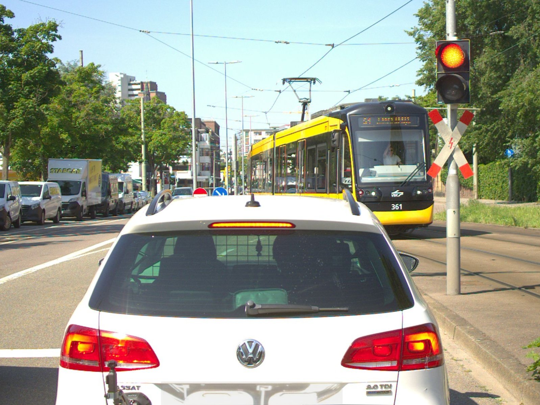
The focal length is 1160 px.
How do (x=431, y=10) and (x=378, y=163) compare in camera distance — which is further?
(x=431, y=10)

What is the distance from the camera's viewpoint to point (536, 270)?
58.0ft

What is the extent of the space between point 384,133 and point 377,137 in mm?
226

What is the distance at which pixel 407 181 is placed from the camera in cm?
2951

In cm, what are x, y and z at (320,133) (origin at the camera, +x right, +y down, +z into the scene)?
(145, -194, 3286)

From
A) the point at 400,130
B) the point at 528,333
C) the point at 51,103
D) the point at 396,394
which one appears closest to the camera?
the point at 396,394

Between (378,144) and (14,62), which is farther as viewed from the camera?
(14,62)

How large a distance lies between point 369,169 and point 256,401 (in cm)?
2536

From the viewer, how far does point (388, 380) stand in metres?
4.45

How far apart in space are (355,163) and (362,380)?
2535 centimetres

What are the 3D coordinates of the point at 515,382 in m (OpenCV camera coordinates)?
(1.79, 1.31, 8.43)

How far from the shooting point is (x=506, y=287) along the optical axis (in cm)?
1483

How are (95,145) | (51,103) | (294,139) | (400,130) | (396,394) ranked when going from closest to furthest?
1. (396,394)
2. (400,130)
3. (294,139)
4. (51,103)
5. (95,145)

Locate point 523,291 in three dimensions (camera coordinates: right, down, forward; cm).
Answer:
(316, 110, 1440)

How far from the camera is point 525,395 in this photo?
8.03 meters

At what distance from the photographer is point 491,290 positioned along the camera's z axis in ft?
47.5

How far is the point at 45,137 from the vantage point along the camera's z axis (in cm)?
6349

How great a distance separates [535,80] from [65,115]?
27.0 meters

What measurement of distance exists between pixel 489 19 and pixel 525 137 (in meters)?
9.26

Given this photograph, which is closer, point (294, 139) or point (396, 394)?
point (396, 394)

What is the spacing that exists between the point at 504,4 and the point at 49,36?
2196 centimetres

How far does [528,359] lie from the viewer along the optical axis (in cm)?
892

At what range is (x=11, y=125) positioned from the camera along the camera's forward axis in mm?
55890
